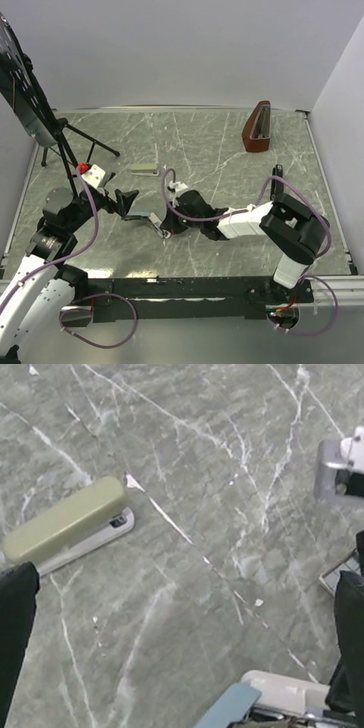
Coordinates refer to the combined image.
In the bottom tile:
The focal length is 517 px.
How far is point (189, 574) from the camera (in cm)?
41.9
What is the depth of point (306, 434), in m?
0.511
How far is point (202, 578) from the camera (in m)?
0.418
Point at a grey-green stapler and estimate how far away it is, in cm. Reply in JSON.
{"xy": [69, 523], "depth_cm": 39.4}
